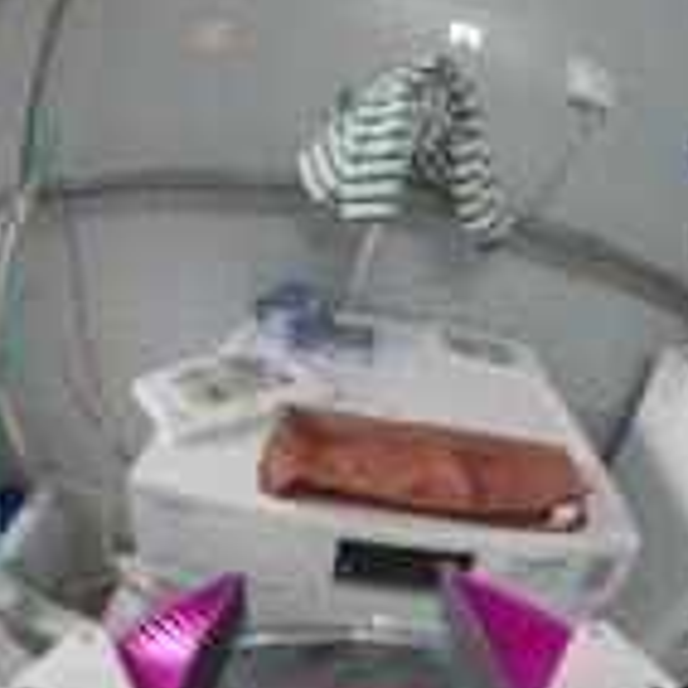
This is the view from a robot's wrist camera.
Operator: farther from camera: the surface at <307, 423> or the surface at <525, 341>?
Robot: The surface at <525, 341>.
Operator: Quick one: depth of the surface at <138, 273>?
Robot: Approximately 95.1 centimetres.
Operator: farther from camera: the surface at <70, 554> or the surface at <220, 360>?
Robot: The surface at <70, 554>.
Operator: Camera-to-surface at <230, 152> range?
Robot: Approximately 83.5 centimetres.
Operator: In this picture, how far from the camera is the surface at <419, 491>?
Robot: Approximately 40.5 centimetres.
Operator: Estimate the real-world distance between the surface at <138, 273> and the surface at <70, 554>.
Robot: Approximately 111.4 centimetres.
